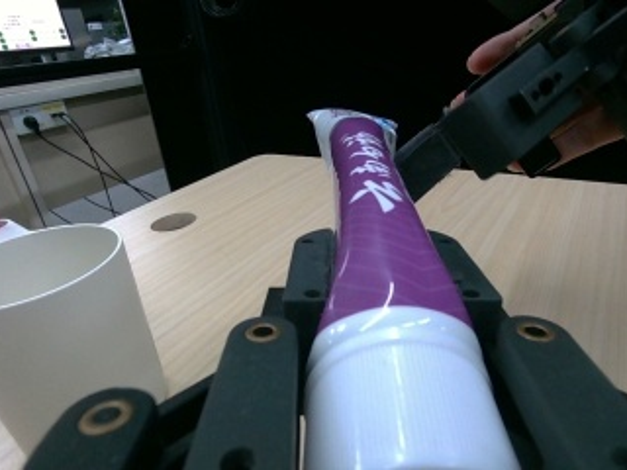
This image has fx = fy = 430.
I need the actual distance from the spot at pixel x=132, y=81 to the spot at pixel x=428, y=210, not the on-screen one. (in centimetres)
It's about 154 cm.
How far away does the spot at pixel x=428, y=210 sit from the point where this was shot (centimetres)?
The spot at pixel x=428, y=210 sits about 42 cm away.
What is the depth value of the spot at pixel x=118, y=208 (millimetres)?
Estimated at 1719 mm.
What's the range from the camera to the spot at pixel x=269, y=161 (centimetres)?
64 cm.
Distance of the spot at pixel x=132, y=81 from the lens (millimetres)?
1627 mm, roughly.
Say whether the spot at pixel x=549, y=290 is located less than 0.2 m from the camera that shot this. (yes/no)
no
